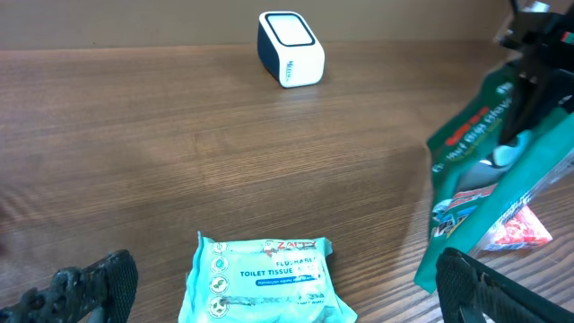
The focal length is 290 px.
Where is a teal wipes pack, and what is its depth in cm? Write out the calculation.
Position in the image: (260, 279)
Opposite edges: (187, 278), (330, 278)
Apparent span = 330 − 187 = 143 px
Real span ≈ 10.9 cm
Distance = focal length × real span / apparent span = 290 × 10.9 / 143 = 22.1 cm
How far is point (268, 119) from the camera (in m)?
0.424
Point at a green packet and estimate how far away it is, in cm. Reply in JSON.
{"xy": [491, 175], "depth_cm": 26.0}
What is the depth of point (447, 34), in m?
0.826
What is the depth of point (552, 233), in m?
0.336
